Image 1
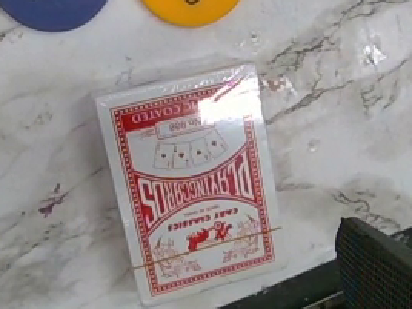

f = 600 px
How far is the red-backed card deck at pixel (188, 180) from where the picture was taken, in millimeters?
Along the camera's viewing axis, the red-backed card deck at pixel (188, 180) is 241 mm out.
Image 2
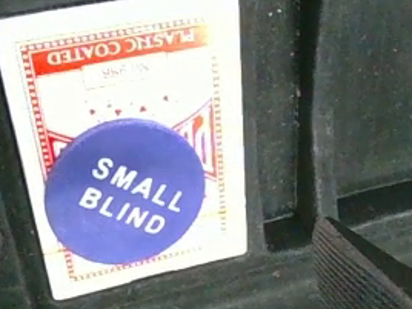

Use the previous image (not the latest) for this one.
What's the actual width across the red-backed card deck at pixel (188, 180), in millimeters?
The span of the red-backed card deck at pixel (188, 180) from edge to edge is 64 mm.
